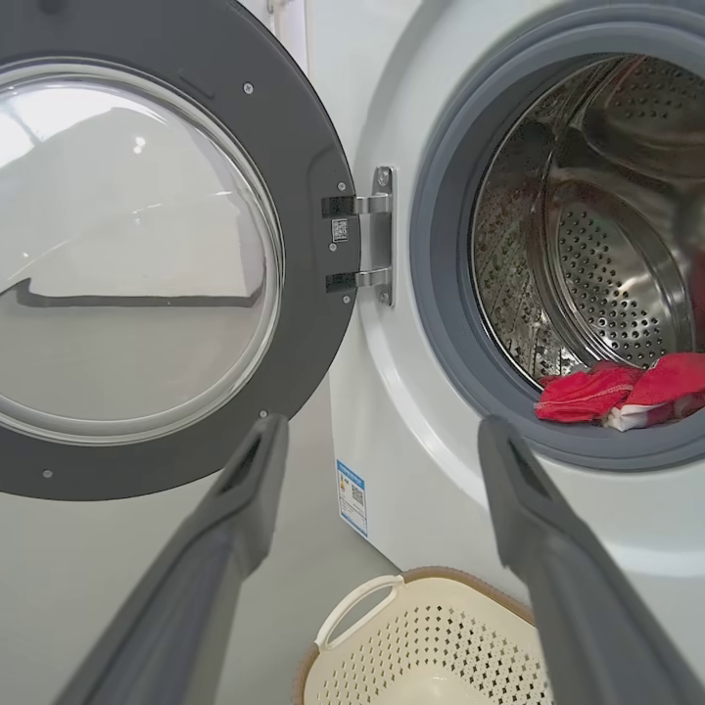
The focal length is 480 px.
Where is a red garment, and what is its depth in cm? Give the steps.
Position in the image: (583, 395)
Opposite edges: (535, 412), (638, 377)
Size in pixels = sqrt((638 - 535)**2 + (412 - 377)**2) = 109 px
Physical size ~ 9.5 cm
Distance = focal length * physical size / size in pixels = 480 * 9.5 / 109 = 41.8 cm
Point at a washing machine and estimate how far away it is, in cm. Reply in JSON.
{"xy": [99, 226], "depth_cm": 37.6}
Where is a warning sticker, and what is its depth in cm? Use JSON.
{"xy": [352, 491], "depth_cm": 70.5}
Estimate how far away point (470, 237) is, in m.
0.514
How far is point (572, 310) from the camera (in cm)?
74.0
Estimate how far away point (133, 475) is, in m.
0.461
